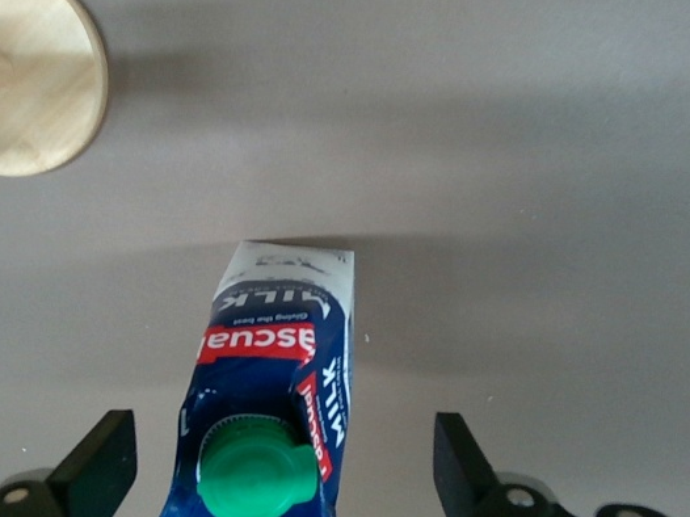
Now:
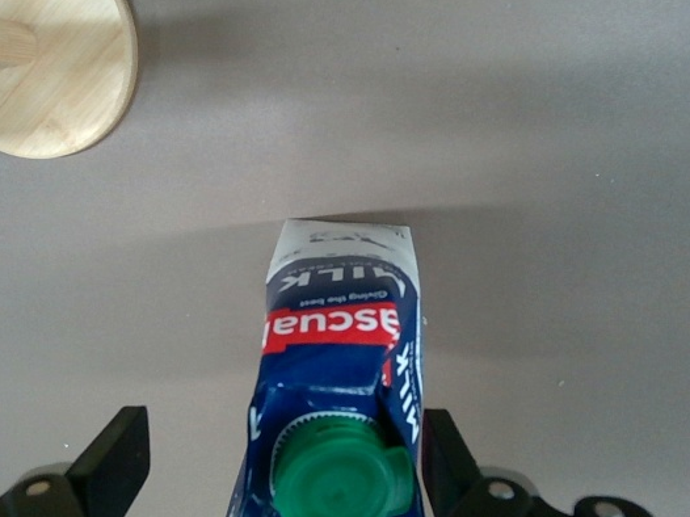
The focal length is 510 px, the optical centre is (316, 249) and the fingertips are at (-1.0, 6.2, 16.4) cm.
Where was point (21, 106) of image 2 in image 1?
out of view
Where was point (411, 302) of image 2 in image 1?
[337, 322]
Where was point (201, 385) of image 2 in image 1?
[157, 392]
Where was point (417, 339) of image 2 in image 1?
[345, 354]
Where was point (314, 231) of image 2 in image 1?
[262, 254]
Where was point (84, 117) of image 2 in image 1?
[55, 140]
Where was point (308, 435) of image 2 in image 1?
[229, 433]
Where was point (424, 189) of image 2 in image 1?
[367, 218]
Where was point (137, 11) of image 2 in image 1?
[109, 46]
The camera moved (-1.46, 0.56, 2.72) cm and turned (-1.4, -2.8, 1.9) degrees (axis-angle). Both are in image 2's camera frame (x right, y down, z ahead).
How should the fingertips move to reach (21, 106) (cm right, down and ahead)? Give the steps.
In image 1: out of view, so can't triangulate
Estimated depth ≈ 28.5 cm
Right of the camera ≈ -16.7 cm
Down from the camera ≈ -8.1 cm
Offset = (right, down, depth) - fingertips = (-16.7, -8.1, 28.5) - (-1.0, 6.2, 16.4) = (-15.7, -14.3, 12.1) cm
Would the fingertips close on that exact spot? no
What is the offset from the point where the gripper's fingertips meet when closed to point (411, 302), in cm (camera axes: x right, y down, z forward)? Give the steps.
In image 1: (337, 322)
Lens distortion: small
Without the rotation = (337, 322) rotated by (1.4, 2.8, -1.9) degrees = (364, 308)
Shift in x = 364 - 411 = -47 px
Pixels from centre = 364 - 316 = 48 px
Depth = (focal length * move right - pixels from centre * move ahead) / shift = (510 * (-1.46) - 48 * 2.72) / (-47) = (-744.6 - 130.56) / (-47) = -875.16 / (-47) = 18.6 cm
Right of the camera = (x - centre x) * depth / focal length = (411 - 316) * 18.6 / 510 = 3.5 cm
Down from the camera = (y - centre y) * depth / focal length = (302 - 249) * 18.6 / 510 = 1.9 cm
Offset = (right, down, depth) - fingertips = (3.5, 1.9, 18.6) - (-1.0, 6.2, 16.4) = (4.5, -4.3, 2.2) cm
Would the fingertips close on that exact spot? no
